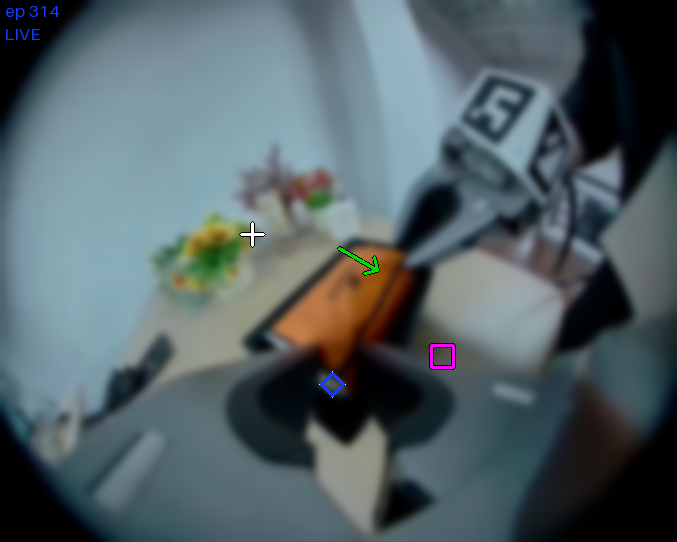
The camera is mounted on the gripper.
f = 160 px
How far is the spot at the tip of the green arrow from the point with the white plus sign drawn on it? ~24.6 in.
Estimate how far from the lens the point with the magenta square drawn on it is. ~6.6 in.
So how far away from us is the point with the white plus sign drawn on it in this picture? ~24.1 in.
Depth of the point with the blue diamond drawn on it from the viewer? ~3.9 in.
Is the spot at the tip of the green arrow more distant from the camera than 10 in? No.
